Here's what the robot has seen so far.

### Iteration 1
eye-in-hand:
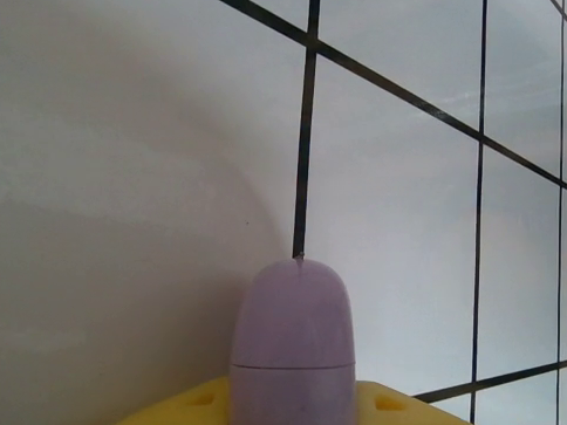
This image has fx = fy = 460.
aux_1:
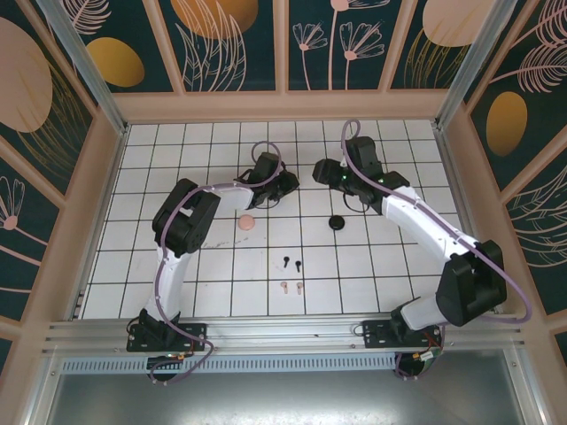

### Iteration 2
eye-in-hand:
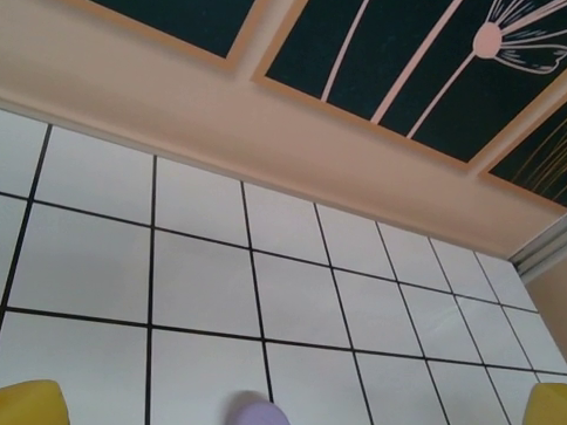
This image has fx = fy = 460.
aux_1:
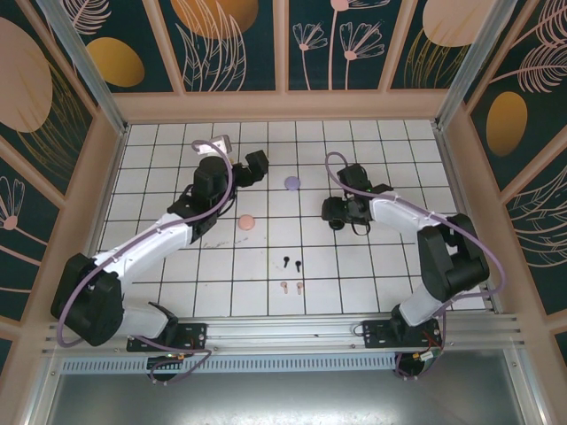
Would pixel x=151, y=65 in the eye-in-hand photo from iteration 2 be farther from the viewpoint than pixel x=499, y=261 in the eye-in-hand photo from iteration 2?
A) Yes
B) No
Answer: B
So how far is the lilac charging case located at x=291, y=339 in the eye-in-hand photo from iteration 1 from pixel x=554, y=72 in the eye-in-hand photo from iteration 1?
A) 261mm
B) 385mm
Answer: A
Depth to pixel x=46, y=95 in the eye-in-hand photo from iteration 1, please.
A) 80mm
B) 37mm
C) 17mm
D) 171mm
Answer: A
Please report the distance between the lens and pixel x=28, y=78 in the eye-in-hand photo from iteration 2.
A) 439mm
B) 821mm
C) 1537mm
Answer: A
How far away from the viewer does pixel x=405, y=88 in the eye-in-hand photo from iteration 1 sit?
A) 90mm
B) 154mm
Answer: B
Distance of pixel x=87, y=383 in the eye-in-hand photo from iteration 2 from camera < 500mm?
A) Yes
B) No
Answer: A
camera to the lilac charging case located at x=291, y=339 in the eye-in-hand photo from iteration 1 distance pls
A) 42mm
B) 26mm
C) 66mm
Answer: C
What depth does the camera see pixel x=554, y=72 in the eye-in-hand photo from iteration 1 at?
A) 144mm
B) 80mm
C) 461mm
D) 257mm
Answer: D
